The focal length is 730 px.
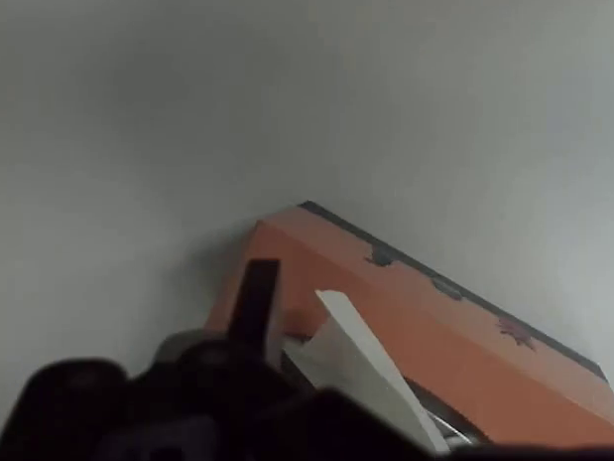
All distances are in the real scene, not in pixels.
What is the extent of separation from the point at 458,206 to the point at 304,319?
16.2cm

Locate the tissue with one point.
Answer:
[350,363]

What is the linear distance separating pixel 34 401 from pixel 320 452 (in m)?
0.044

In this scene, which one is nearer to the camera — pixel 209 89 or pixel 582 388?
pixel 582 388

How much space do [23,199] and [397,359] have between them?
0.347 metres

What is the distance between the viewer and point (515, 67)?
48.9 cm

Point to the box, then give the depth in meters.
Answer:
[474, 368], 0.395 meters

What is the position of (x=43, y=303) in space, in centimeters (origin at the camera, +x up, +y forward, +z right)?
(-5.8, 59.6, -21.0)

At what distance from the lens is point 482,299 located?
19.95 inches

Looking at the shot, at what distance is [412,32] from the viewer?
0.502 metres

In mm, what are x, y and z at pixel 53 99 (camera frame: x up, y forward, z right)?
(102, 574, -197)

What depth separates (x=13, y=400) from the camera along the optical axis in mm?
617

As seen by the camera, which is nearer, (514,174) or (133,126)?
(514,174)

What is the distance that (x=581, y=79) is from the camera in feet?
1.573

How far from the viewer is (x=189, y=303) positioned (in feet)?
1.854

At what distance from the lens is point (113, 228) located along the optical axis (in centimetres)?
57.4

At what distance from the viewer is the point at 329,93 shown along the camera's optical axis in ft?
1.709

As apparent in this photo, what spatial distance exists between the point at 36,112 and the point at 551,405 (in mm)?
434

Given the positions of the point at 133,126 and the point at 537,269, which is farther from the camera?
the point at 133,126
